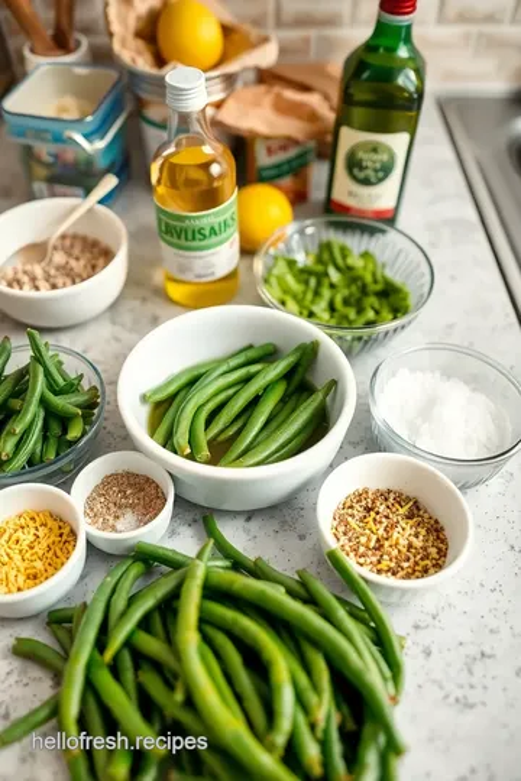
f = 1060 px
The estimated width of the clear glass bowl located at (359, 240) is 14.4 centimeters.
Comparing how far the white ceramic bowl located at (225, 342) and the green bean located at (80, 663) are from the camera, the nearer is the green bean.
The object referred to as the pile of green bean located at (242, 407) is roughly 12.7 centimeters long.
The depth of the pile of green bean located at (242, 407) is 74.6 centimeters.
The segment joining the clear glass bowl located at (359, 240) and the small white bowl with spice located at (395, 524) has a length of 29.5 centimeters.
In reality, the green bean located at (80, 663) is 1.2 centimeters wide.
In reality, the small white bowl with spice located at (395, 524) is 10.5 centimeters wide.
